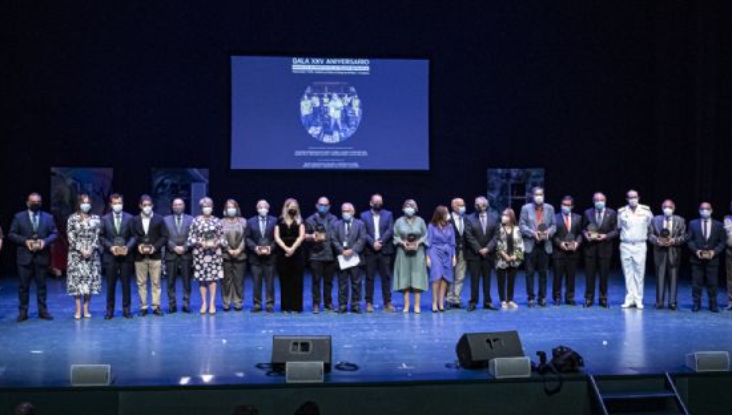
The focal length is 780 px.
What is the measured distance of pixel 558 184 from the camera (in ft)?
49.7

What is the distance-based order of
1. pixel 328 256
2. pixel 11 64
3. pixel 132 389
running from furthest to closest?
pixel 11 64 > pixel 328 256 > pixel 132 389

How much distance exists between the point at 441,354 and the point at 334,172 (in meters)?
7.27

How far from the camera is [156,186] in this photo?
13.9 metres

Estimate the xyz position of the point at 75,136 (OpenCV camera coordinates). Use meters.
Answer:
(-5.23, -1.28, 13.93)

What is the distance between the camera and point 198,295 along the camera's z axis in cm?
1196

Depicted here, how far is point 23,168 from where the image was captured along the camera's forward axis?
13.9 metres

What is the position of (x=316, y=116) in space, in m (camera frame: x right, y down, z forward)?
(-0.90, -1.64, 14.00)

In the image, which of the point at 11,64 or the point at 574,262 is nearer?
the point at 574,262

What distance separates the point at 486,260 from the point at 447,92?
519cm

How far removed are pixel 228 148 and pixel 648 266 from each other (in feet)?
27.6

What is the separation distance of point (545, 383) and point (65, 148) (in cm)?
1050

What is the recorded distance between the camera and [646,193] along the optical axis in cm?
1527

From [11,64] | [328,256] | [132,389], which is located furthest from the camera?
[11,64]

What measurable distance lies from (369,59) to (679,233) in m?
6.34

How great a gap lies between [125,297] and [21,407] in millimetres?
5133

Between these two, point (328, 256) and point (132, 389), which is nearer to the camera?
point (132, 389)

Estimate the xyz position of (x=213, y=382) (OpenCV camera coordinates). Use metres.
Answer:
(-1.24, 1.42, 6.32)

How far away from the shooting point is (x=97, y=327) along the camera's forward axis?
9.12 metres

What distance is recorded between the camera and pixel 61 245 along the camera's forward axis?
13.7m

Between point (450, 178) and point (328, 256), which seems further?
point (450, 178)

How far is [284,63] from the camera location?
45.8ft

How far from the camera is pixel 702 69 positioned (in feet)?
44.9
